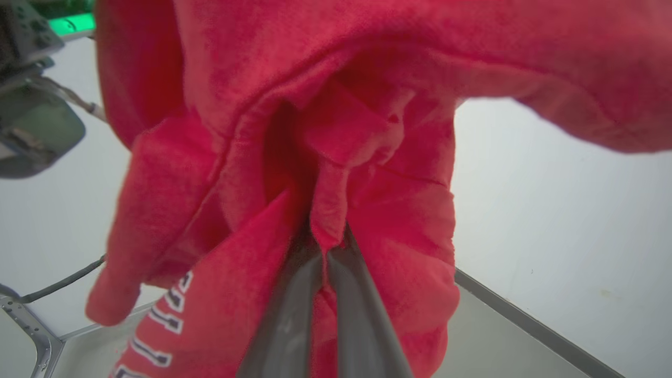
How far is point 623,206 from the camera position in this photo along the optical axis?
40.5 cm

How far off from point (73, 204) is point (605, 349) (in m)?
1.201

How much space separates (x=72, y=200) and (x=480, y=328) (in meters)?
1.058

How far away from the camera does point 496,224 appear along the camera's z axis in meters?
0.628

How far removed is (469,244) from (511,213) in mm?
163

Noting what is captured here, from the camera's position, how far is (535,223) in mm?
545

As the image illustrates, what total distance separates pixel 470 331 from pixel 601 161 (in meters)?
0.482

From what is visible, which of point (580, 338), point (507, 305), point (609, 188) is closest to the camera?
point (609, 188)

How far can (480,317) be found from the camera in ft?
2.293

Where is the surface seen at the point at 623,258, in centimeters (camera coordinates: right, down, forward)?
(49.8, 8.7, 42.2)

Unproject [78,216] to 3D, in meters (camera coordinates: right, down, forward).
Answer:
(-0.621, 0.020, 0.601)

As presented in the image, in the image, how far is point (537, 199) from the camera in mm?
527

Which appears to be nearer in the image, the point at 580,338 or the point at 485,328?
the point at 580,338

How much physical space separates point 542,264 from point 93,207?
1.053 m

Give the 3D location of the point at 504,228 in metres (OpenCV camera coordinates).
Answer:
(0.403, 0.048, 0.613)

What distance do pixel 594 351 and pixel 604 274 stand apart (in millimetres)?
185

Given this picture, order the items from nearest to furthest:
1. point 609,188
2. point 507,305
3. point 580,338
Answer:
point 609,188
point 580,338
point 507,305

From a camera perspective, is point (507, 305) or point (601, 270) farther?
point (507, 305)

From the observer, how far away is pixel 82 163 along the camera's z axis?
572mm

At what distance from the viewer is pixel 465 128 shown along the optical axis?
630 mm

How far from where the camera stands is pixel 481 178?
2.073 feet

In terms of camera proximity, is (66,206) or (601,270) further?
(66,206)

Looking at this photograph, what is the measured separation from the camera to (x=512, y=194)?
1.884 ft
